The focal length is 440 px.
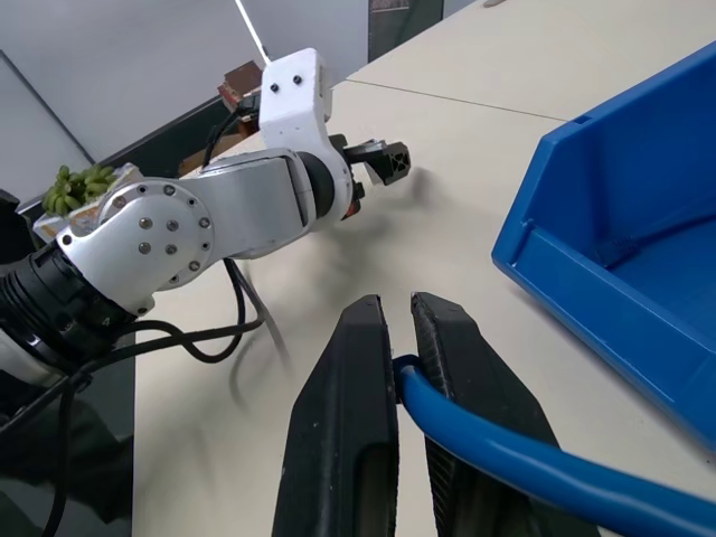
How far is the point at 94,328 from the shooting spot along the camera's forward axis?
0.21 meters

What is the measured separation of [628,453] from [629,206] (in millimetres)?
107

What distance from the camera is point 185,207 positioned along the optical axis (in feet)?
0.69

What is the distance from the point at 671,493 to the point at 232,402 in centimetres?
25.2

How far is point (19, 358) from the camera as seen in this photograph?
199mm

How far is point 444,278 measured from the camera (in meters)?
0.28

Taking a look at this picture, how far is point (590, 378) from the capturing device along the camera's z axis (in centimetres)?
19.3

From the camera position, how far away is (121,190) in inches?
7.97

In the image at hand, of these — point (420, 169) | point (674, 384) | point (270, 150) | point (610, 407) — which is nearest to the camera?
point (674, 384)

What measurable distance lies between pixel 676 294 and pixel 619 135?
0.239 ft

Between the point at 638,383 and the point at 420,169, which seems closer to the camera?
the point at 638,383

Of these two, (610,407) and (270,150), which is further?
(270,150)

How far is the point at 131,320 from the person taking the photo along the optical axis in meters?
0.23

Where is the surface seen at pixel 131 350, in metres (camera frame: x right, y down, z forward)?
(-0.119, 0.041, 0.234)

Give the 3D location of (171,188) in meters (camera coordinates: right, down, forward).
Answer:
(-0.087, -0.041, 0.211)

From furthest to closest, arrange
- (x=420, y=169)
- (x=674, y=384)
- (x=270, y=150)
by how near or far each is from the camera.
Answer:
(x=420, y=169) > (x=270, y=150) > (x=674, y=384)

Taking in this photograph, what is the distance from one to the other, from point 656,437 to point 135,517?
246 millimetres

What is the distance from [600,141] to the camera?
17.7cm

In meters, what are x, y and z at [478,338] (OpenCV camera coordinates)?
(0.021, 0.011, 0.075)

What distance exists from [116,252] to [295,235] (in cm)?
9.2

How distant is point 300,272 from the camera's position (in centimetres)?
33.9

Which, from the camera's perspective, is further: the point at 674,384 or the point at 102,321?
the point at 102,321

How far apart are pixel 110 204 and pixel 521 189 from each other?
18.2 centimetres
